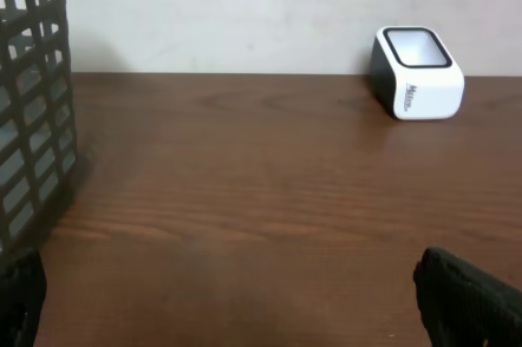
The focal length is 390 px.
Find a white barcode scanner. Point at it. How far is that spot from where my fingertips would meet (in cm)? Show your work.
Where the fingertips would meet: at (222, 270), depth ≈ 9.5 cm
White barcode scanner: at (417, 74), depth ≈ 47.0 cm
Forward = object depth − fingertip depth = 47.0 − 9.5 = 37.5 cm
Right of the fingertips ≈ 23.6 cm
Down from the fingertips ≈ -10.7 cm
Straight-line distance = √(forward² + right² + down²) = √(37.5² + 23.6² + (-10.7)²) = 45.6 cm
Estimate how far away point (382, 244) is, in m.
0.321
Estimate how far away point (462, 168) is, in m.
0.410
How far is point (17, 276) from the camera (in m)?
0.087
